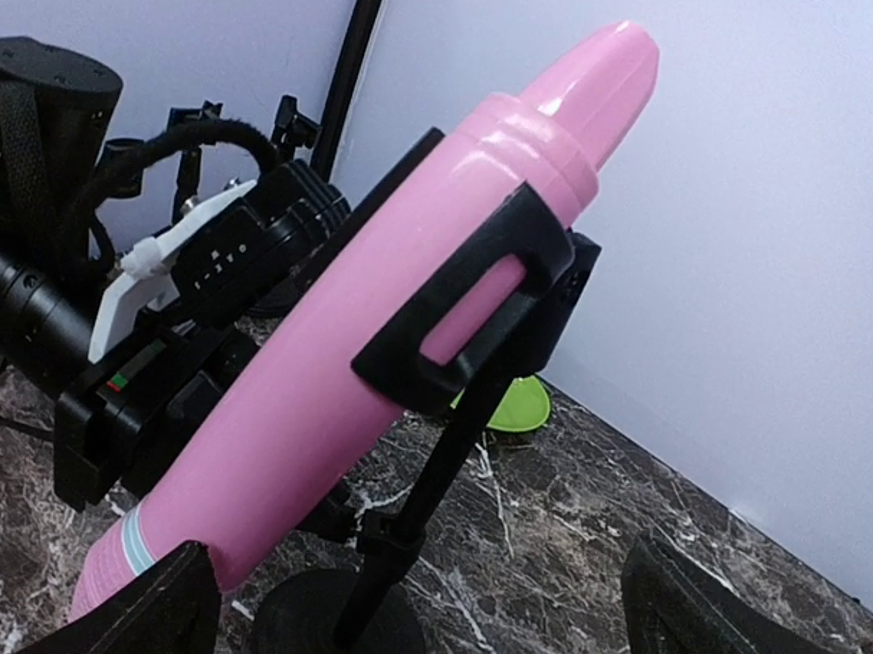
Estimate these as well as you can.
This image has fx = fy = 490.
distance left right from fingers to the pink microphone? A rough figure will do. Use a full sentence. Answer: The left/right displacement of the pink microphone relative to the tool tip is 25mm left.
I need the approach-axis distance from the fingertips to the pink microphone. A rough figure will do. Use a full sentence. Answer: For the fingertips to be even with the pink microphone, the arm must advance 15mm.
